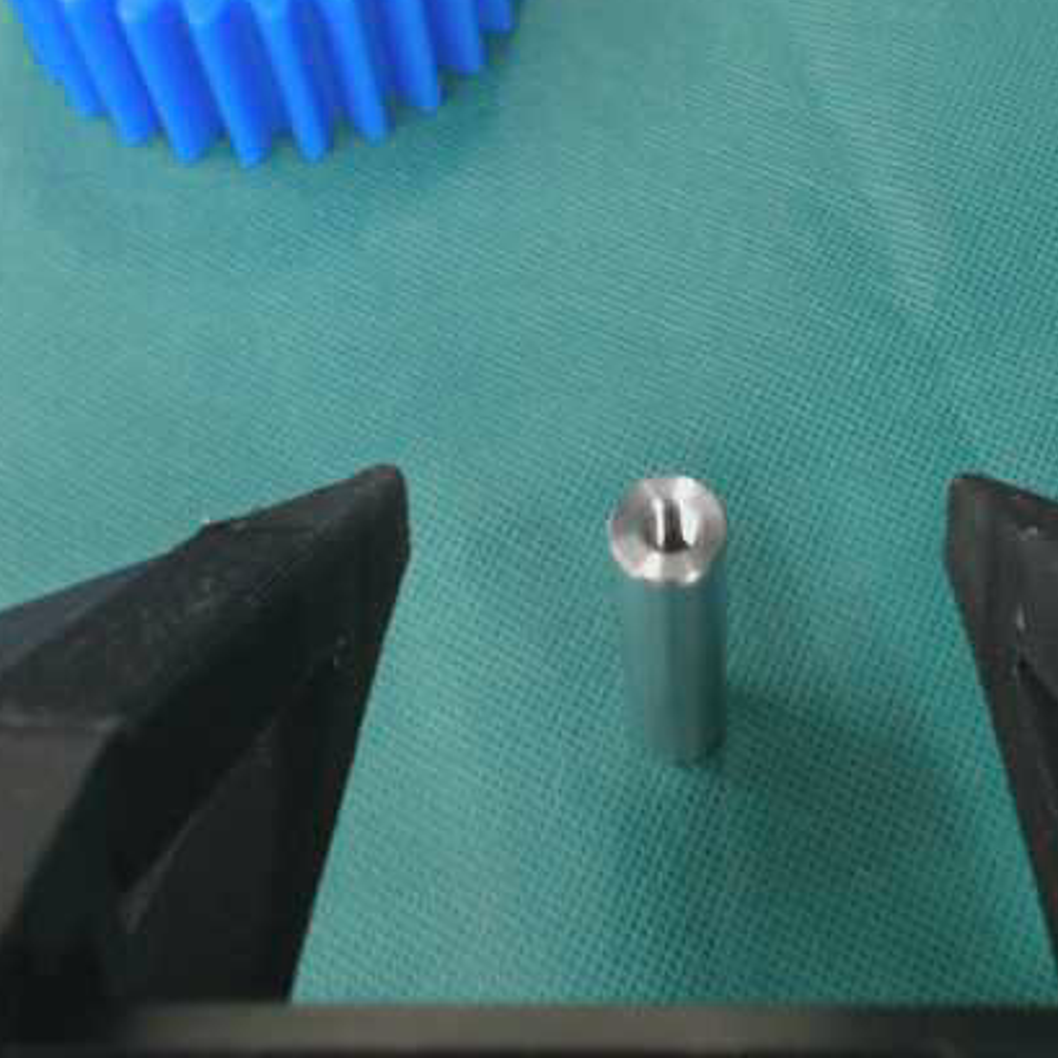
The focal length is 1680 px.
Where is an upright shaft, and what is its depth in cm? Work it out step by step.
Location: (673, 622)
Opposite edges: (624, 620), (725, 620)
Size in the image = 725 - 624 = 101 px
Real size ≈ 1.0 cm
Depth = focal length * real size / size in the image = 1680 * 1.0 / 101 = 16.6 cm
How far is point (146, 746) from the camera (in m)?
0.100
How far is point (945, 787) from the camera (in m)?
0.197
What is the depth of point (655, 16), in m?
0.263
